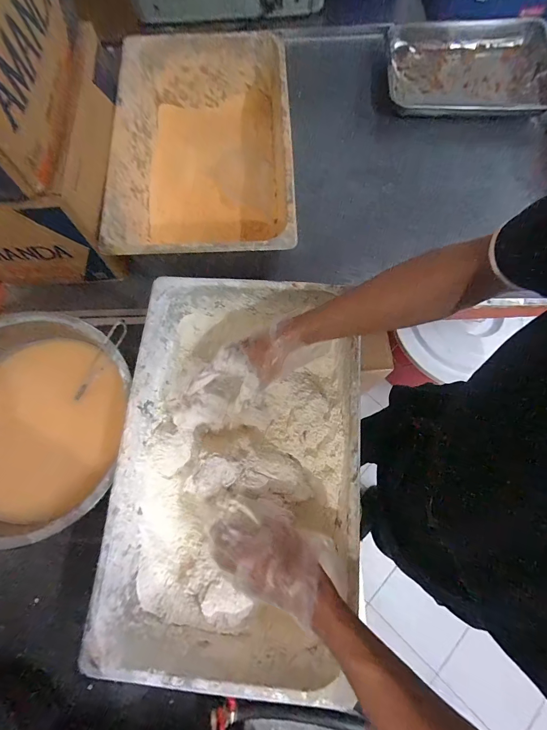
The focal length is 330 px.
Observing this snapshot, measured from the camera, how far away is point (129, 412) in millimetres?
472

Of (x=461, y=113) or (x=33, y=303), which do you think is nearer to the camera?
(x=33, y=303)

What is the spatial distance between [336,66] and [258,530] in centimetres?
113.9

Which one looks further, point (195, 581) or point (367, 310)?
point (195, 581)

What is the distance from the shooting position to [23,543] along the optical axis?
0.45 m

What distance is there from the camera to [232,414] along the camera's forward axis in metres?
0.52

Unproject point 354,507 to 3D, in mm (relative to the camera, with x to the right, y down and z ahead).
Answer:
(104, 183, 426)

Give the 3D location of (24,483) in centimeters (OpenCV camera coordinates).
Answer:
(-44.4, 21.1, 59.3)

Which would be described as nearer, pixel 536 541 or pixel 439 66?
pixel 536 541

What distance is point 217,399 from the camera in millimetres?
507

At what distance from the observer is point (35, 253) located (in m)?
0.57

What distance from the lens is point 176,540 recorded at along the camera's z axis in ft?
1.74

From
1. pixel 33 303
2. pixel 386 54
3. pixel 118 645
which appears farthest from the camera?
pixel 386 54

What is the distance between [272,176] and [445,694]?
1.72 meters

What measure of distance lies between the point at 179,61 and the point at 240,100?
0.508 ft

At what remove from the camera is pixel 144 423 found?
0.49 metres

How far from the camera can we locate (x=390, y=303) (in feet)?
1.37

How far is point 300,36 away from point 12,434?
118.1cm

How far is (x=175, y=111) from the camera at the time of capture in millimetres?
810

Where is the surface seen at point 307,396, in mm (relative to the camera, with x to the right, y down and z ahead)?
(54, 50, 523)

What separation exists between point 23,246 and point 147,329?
10.87 inches

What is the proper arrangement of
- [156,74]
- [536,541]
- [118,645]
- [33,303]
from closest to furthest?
[536,541]
[118,645]
[33,303]
[156,74]

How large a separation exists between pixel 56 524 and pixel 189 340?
33.6 centimetres
